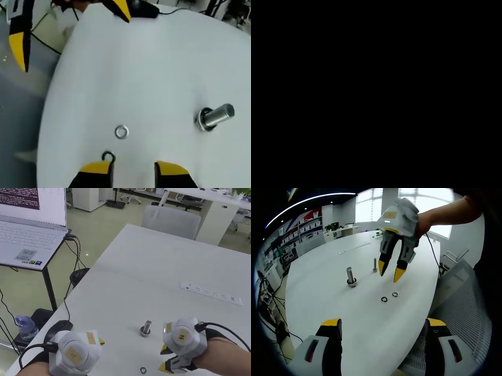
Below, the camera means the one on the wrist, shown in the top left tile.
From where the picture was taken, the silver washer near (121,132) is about 18cm away.
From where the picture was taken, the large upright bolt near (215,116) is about 13cm away.
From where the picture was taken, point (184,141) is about 17cm away.
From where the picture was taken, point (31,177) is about 15cm away.
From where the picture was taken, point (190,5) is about 148cm away.
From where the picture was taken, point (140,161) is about 16cm away.
